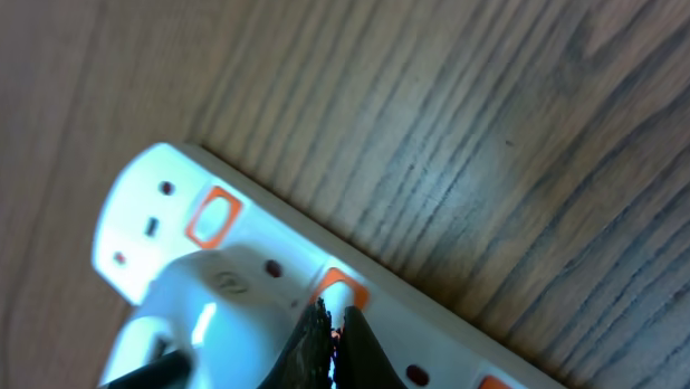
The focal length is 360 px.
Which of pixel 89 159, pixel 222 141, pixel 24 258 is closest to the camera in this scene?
pixel 222 141

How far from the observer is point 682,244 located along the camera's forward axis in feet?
0.320

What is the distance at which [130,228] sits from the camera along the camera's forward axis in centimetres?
14.4

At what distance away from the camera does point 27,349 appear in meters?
0.226

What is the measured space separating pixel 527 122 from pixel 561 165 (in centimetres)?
1.6

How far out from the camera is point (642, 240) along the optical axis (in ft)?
0.331

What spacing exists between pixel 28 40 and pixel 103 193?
0.348 feet

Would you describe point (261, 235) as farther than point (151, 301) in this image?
Yes

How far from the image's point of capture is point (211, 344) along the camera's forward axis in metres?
0.093

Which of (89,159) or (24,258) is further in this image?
(24,258)

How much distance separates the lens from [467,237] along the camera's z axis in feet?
0.390

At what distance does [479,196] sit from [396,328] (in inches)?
1.92

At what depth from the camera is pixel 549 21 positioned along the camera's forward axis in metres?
0.105

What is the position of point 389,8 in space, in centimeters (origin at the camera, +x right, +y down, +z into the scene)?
(1.5, -6.4, 12.3)

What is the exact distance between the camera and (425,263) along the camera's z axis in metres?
0.125

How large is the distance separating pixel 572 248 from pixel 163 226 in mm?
139

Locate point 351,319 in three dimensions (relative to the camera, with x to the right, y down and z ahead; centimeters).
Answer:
(0.1, 2.8, 8.2)

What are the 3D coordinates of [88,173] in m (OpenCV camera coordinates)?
(-0.138, -0.011, 0.192)

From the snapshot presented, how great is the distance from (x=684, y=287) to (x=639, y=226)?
1.9cm

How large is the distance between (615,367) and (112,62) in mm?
240

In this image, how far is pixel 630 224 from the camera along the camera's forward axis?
102mm

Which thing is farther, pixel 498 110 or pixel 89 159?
pixel 89 159

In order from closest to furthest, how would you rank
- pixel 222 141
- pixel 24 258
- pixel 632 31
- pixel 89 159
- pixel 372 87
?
pixel 632 31, pixel 372 87, pixel 222 141, pixel 89 159, pixel 24 258
